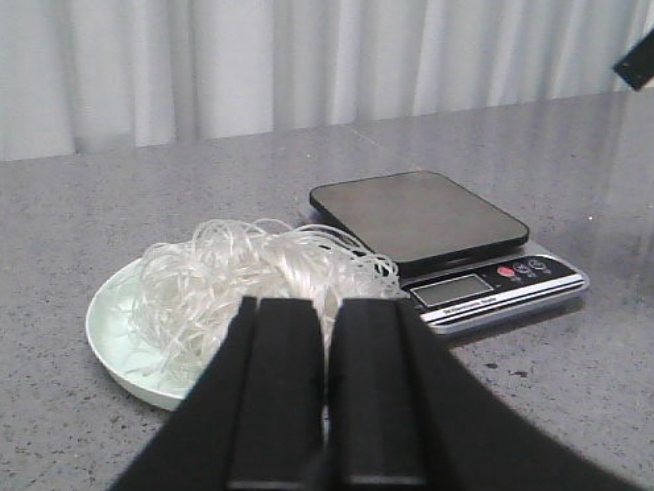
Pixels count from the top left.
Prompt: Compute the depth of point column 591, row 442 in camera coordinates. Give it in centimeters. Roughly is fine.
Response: I'd say 35 cm.

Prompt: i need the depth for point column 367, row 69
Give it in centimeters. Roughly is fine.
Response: Around 86 cm.

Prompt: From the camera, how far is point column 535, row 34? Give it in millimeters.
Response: The depth is 970 mm.

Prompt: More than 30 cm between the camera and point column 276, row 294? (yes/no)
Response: yes

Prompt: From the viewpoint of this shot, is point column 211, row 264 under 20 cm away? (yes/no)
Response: no

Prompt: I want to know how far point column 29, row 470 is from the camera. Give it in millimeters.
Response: 323 mm from the camera.

